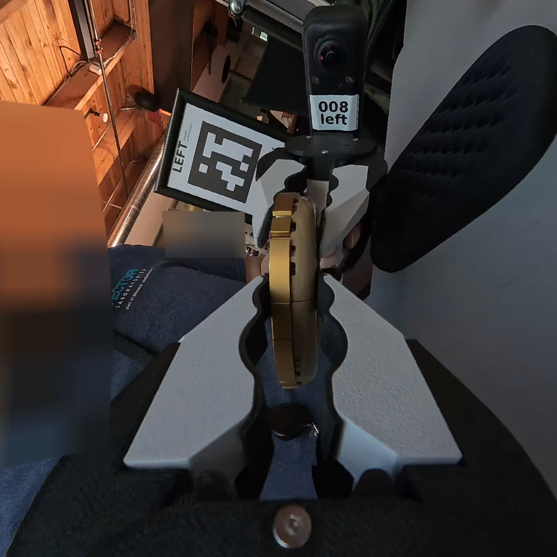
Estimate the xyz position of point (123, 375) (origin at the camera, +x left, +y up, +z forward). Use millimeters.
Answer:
(149, -95, 311)

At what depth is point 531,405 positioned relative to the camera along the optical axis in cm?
12.9

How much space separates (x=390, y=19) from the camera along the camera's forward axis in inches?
32.98

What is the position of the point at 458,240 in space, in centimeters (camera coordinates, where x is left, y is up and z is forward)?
(-12.4, 2.5, 21.7)

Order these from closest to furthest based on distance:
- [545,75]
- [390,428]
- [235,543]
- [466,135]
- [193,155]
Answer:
[235,543], [390,428], [545,75], [466,135], [193,155]

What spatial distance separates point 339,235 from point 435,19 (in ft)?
1.336

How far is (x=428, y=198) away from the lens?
0.789 ft

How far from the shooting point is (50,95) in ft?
13.884

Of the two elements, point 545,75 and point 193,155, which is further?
point 193,155

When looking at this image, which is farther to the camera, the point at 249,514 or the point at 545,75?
the point at 545,75

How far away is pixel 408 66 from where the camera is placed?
17.75 inches

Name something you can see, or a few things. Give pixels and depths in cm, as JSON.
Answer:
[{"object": "disc", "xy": [292, 314], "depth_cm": 13.2}]

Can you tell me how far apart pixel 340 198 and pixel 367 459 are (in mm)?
160

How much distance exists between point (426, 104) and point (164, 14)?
5990mm

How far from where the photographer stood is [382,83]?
649mm

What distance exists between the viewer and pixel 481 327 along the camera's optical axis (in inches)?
6.76

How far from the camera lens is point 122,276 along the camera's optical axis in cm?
39.9

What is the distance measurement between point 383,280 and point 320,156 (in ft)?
0.429
